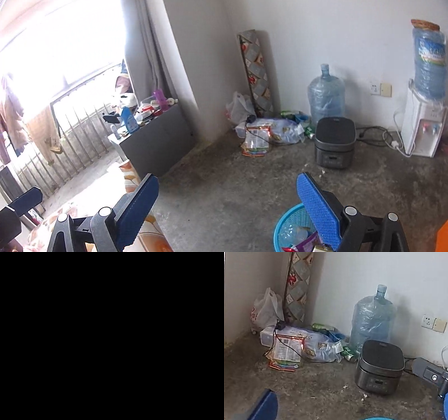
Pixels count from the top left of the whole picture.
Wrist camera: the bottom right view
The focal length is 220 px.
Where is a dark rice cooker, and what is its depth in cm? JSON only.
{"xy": [380, 372], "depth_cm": 103.7}
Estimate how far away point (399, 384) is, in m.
1.261
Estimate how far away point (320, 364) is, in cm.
126.1
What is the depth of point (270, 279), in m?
1.444
